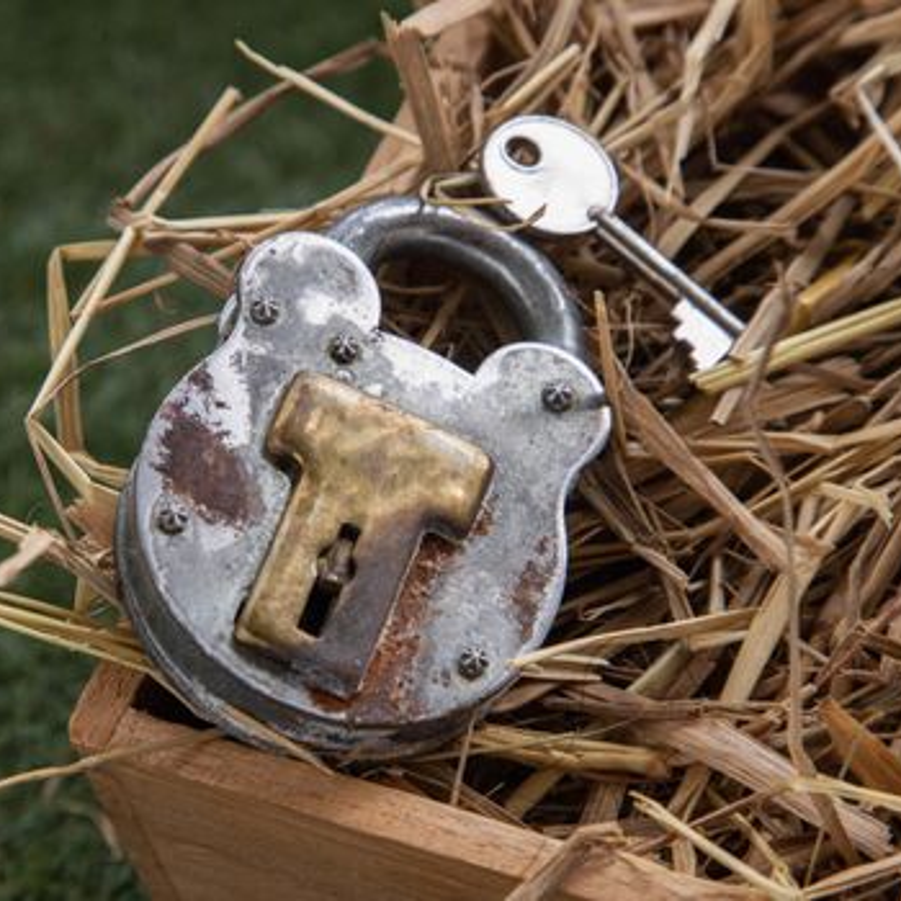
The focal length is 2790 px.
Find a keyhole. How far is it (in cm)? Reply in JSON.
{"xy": [330, 580], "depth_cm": 46.2}
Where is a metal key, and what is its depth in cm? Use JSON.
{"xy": [588, 202], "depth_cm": 50.8}
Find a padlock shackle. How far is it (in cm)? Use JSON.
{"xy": [469, 258], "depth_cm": 49.8}
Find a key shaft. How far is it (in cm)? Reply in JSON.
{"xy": [662, 269], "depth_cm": 51.0}
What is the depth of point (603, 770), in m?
0.483
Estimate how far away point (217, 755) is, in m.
0.466
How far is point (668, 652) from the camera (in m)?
0.490
